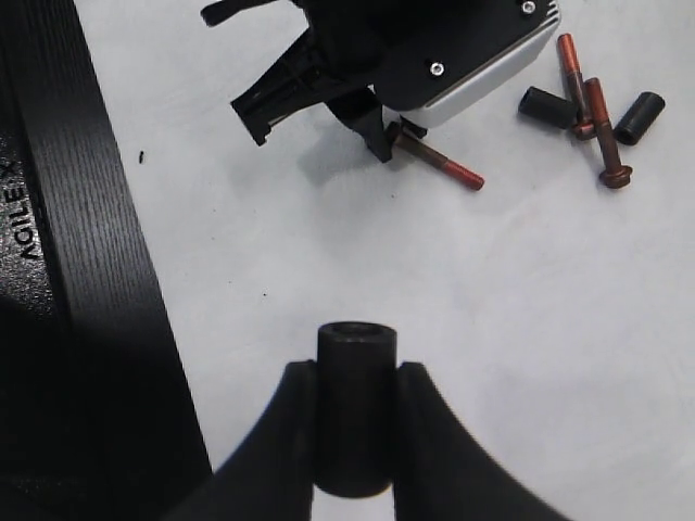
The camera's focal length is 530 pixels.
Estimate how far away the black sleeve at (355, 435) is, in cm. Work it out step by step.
True size ~ 3.4 cm
Endpoints: (354, 497), (357, 323)
Apparent size = sqrt((357 - 354)**2 + (497 - 323)**2) = 174 px
Distance = focal length * true size / apparent size = 530 * 3.4 / 174 = 10.4 cm
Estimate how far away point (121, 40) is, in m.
0.359
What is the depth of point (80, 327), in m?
0.339
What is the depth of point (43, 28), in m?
0.355
